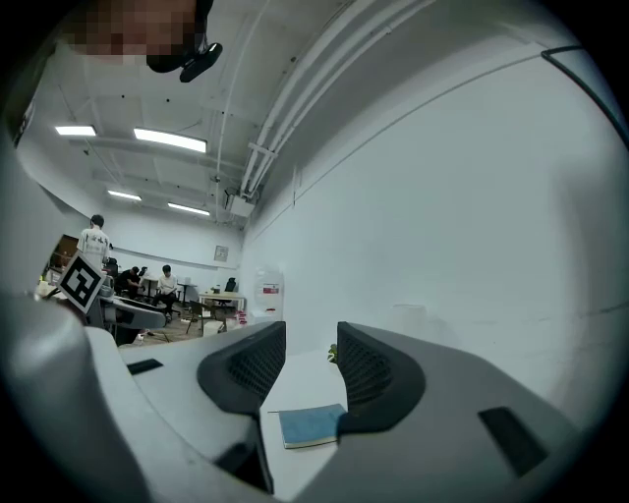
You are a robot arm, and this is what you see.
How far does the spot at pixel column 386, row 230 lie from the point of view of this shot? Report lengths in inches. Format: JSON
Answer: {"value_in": 27.4}
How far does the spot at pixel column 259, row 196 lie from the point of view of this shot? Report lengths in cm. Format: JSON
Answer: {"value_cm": 377.4}
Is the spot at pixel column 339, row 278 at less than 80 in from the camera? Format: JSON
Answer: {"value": true}
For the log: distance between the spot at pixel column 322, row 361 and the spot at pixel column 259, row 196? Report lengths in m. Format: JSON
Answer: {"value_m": 3.953}
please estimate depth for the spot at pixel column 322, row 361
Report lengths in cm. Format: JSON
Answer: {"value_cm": 69.2}
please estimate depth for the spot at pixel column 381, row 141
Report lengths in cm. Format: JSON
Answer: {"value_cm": 79.5}
